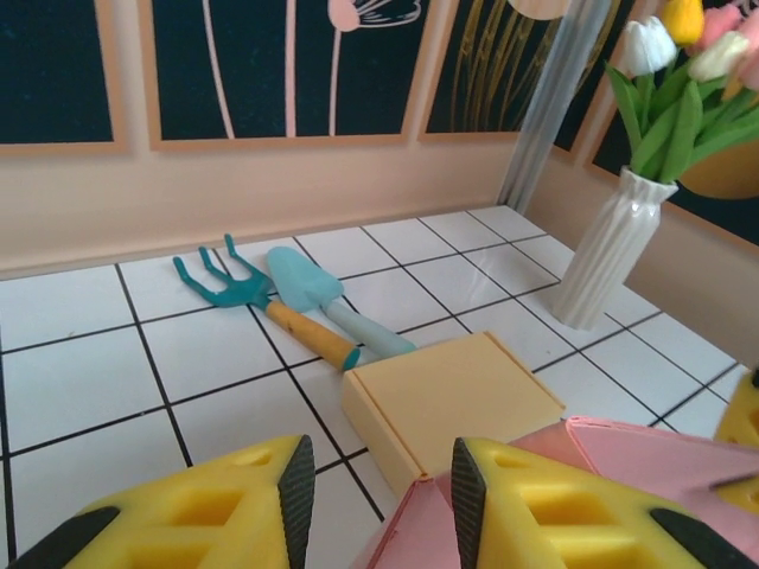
(1) By how much should the gripper move forward to bring its tips level with the teal hand rake seen at x=225, y=277? (Unit: cm)
Solution: 36.6
(2) To center the gripper on the teal hand rake seen at x=225, y=277, go left or right?
Solution: left
